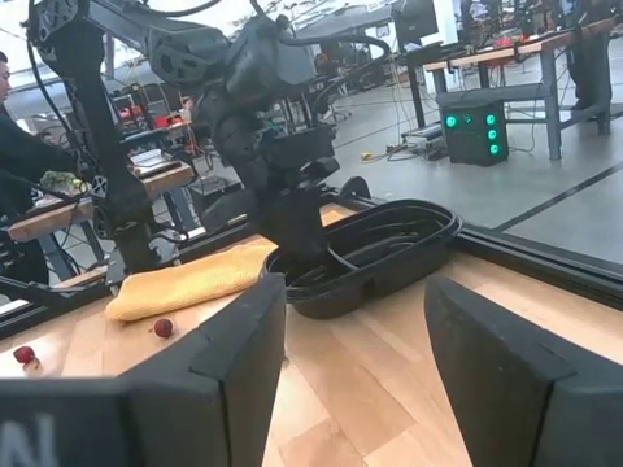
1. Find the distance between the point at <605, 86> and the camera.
approximately 3.194 meters
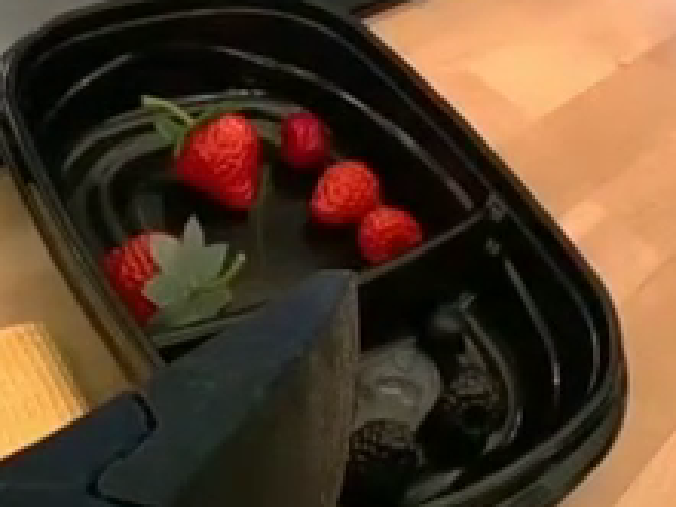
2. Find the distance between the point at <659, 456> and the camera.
approximately 0.353 meters
